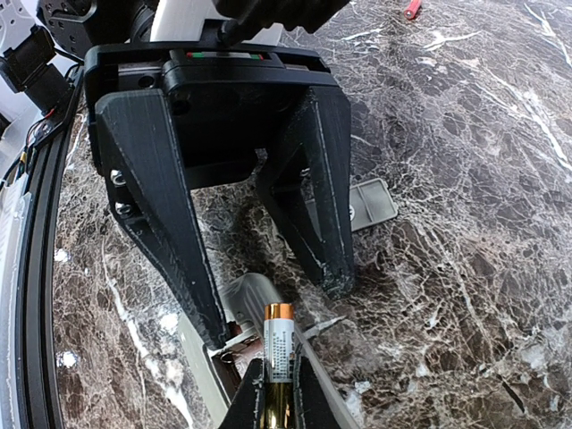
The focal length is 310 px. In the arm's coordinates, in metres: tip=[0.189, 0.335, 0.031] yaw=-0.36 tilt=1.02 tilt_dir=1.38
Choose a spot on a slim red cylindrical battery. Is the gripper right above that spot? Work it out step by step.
Slim red cylindrical battery: pixel (409, 13)
Where the gripper would land: (278, 371)
Gap right in the image ≈ 0.123 m
Gap up in the image ≈ 0.273 m
Image right, in the arm's axes = (cos(yaw), sin(yaw)) = (cos(-0.36), sin(-0.36)) = (0.936, -0.352)
Image up, in the arm's axes = (-sin(yaw), cos(yaw)) = (0.352, 0.936)
Move = gap right * image right + gap up * image up = 0.123 * (0.936, -0.352) + 0.273 * (0.352, 0.936) = (0.211, 0.212) m
Goal = tip + move = (0.189, 0.335) + (0.211, 0.212) = (0.400, 0.547) m
Length of the move = sqrt(0.211^2 + 0.212^2) = 0.299 m
Lined up (within 0.02 m)? 0.299 >= 0.02, so no
